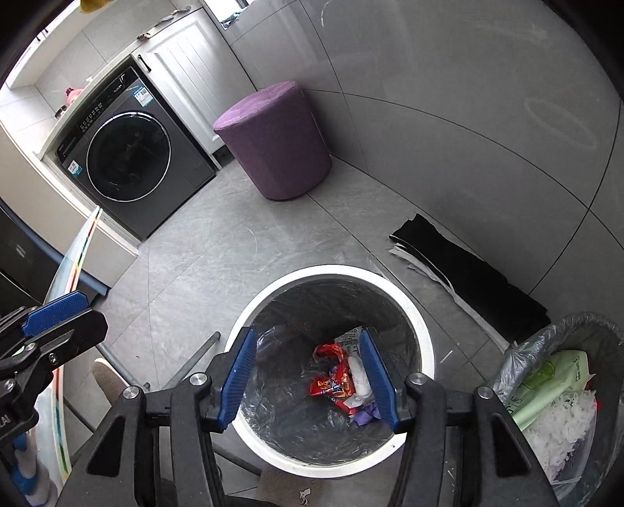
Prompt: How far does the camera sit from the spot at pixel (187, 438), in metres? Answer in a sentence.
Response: The estimated depth of the spot at pixel (187, 438) from the camera is 0.048m.

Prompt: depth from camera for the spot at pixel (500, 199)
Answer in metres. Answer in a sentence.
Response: The camera is separated from the spot at pixel (500, 199) by 0.312m.

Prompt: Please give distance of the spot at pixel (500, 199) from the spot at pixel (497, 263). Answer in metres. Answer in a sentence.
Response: The spot at pixel (497, 263) lies at a distance from the spot at pixel (500, 199) of about 0.172m.

